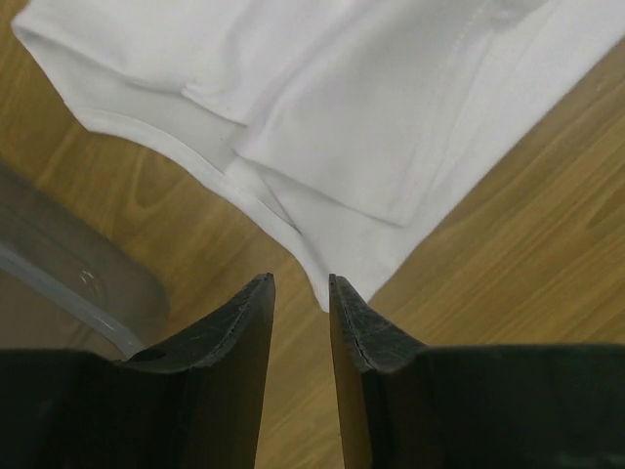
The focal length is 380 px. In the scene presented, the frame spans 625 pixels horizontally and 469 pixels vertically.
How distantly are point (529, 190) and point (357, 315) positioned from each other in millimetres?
166

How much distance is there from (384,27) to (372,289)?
0.481 ft

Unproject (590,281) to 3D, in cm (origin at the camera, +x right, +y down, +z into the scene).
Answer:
(17.0, 2.6, 23.3)

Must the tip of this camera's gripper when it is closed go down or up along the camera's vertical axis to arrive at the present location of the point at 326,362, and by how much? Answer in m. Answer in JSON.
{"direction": "down", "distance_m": 0.070}

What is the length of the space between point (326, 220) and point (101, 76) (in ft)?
0.48

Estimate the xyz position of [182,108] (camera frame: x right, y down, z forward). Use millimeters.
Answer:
(-74, -73, 211)

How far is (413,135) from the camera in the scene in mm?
208

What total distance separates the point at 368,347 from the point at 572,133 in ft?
0.64

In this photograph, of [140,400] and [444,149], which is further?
[444,149]

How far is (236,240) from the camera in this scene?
0.24 meters

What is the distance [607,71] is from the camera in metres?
0.19

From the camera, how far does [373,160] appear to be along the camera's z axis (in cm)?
21.5

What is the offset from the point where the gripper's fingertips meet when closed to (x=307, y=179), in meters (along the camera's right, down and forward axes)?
(0.001, -0.051, 0.071)

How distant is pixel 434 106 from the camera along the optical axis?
0.20 meters

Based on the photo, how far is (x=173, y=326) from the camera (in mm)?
263

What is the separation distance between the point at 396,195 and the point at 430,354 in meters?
0.19

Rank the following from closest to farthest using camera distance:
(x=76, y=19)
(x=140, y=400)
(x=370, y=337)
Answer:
(x=140, y=400), (x=370, y=337), (x=76, y=19)

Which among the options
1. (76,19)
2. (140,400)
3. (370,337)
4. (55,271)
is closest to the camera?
(140,400)

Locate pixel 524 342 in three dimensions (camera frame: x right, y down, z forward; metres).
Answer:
(0.139, 0.068, 0.251)

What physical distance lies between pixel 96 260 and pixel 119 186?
54 millimetres

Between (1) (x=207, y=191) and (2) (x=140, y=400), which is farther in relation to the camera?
(1) (x=207, y=191)

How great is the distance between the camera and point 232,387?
0.227ft

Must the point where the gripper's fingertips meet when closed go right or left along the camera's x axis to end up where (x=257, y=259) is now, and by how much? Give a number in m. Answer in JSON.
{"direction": "left", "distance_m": 0.031}

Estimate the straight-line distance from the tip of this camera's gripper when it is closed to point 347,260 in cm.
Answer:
9.1

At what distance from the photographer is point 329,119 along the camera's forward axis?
0.683 feet

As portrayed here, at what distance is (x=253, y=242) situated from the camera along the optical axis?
23.7cm
